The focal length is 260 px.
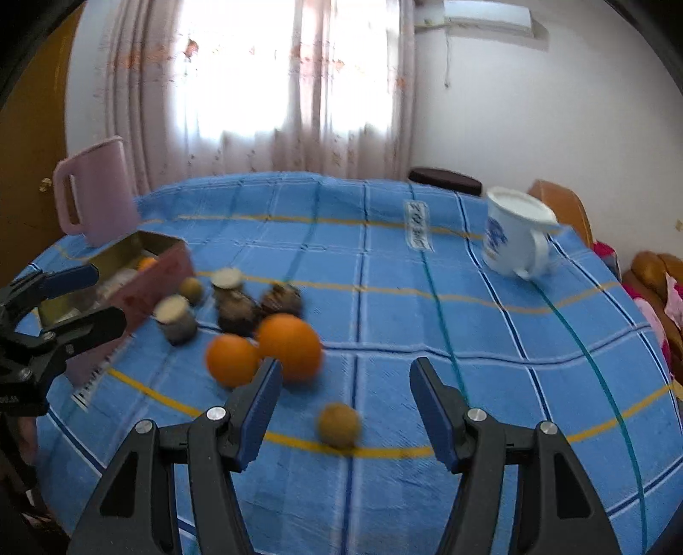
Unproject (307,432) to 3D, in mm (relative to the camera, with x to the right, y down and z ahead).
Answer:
(-22, 84, 143)

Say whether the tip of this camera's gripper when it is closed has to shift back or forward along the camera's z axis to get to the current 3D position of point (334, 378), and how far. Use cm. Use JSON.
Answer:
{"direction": "forward", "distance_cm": 4.8}

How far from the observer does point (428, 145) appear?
2.13m

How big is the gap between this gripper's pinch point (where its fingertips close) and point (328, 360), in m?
0.06

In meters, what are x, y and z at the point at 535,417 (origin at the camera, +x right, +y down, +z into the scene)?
(0.144, 0.093, 0.142)

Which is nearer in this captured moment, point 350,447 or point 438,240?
point 350,447

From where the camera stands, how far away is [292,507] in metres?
0.10

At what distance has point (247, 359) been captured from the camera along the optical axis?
6.23 inches

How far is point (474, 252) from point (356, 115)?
5.728 ft

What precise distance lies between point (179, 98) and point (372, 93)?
1.46 m

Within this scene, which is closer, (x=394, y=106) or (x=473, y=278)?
(x=473, y=278)

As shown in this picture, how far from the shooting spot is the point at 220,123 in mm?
961

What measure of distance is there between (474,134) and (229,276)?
8.107 ft

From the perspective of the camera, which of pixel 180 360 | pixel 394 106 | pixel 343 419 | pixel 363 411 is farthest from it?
pixel 394 106

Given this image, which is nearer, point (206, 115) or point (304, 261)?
point (304, 261)

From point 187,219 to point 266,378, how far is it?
0.45 metres

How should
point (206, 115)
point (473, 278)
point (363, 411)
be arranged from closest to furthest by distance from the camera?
point (363, 411) < point (473, 278) < point (206, 115)

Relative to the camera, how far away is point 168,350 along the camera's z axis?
0.607ft

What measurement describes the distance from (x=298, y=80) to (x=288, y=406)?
1518mm

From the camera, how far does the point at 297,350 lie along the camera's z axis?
155 millimetres

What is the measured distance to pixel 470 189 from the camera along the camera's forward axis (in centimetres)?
167.8

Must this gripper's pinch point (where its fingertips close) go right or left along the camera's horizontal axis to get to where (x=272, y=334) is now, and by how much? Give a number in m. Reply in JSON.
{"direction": "left", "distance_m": 0.047}

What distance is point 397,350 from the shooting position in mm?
195

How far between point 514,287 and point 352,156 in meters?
1.74

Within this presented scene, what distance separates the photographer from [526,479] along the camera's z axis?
0.05 meters

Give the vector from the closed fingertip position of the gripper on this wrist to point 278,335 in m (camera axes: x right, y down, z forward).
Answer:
(-0.042, -0.010, 0.030)

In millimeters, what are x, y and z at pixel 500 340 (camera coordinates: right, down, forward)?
(143, 43, 207)
